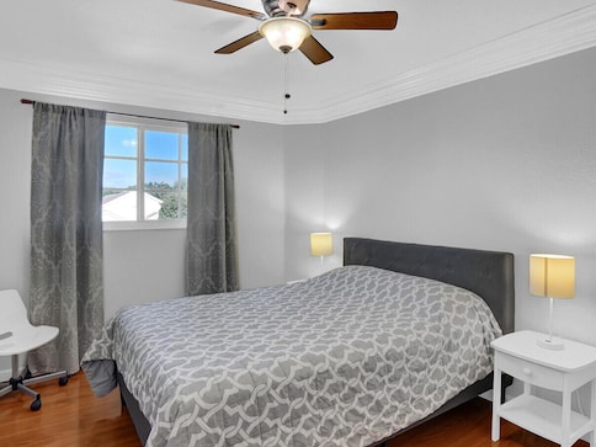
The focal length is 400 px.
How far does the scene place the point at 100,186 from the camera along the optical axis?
3.61 meters

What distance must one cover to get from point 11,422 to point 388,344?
2.51 m

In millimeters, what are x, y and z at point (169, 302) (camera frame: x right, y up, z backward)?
(-940, -576, -2975)

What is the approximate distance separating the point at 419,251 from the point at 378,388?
148cm

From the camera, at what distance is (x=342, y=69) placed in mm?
3325

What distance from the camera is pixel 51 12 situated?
7.92 feet

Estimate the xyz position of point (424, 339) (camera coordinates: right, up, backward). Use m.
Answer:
(0.75, -0.68, -2.36)

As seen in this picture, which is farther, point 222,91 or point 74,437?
point 222,91

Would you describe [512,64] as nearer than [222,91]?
Yes

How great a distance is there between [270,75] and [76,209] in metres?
2.04

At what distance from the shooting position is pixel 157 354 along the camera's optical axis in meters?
2.03

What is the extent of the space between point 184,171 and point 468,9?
2926 millimetres

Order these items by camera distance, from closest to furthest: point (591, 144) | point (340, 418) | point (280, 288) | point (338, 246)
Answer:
point (340, 418) → point (591, 144) → point (280, 288) → point (338, 246)

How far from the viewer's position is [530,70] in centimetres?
266

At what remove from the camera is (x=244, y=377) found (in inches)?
70.3

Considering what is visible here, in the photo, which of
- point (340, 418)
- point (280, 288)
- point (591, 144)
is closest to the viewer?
point (340, 418)

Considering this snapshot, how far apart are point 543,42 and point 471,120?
676 millimetres

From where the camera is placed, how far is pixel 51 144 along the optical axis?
3.41 m

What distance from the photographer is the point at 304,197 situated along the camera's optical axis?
4546mm

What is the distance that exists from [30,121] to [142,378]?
8.45ft

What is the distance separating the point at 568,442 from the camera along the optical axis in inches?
83.0

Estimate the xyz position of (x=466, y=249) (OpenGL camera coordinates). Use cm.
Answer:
(128, -20, -301)
